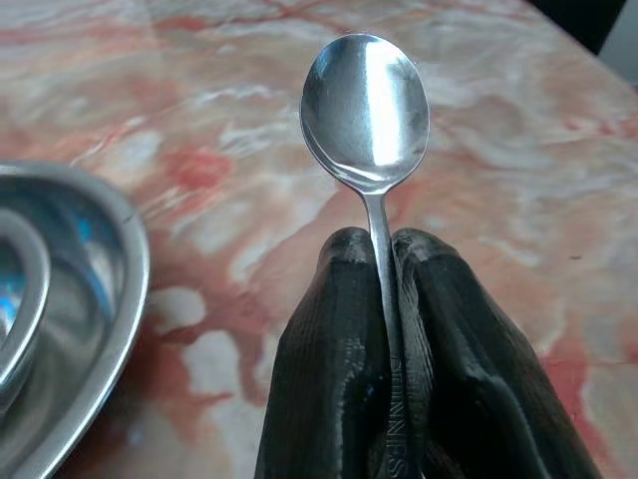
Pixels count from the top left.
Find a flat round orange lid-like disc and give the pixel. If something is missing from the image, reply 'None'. None
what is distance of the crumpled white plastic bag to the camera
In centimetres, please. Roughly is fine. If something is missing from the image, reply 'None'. None
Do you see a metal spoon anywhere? yes
